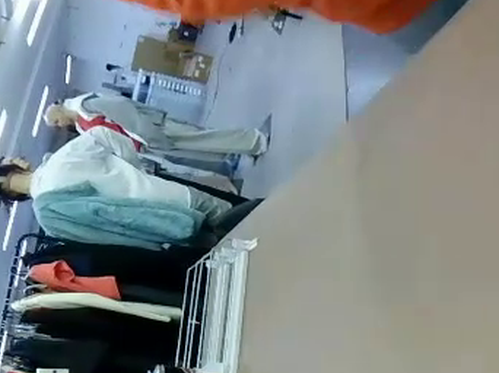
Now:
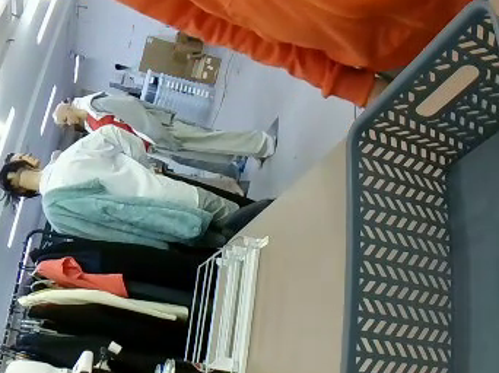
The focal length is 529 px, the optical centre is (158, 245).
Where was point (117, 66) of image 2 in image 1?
[109, 66]
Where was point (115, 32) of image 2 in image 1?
[107, 32]
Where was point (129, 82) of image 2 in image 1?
[121, 81]
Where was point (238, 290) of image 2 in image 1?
[228, 293]
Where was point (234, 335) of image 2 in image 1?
[224, 339]
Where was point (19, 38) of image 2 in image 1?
[9, 40]
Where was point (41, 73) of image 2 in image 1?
[32, 75]
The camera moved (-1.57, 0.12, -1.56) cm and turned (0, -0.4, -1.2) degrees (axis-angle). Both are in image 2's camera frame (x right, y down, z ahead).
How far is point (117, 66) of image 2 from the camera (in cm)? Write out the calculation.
Same point in image 1: (109, 66)
Lens distortion: too large to triangulate
Depth ≈ 556.1 cm
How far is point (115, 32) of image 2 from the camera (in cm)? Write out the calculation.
Same point in image 1: (107, 32)
Lens distortion: too large to triangulate
Depth ≈ 537.9 cm
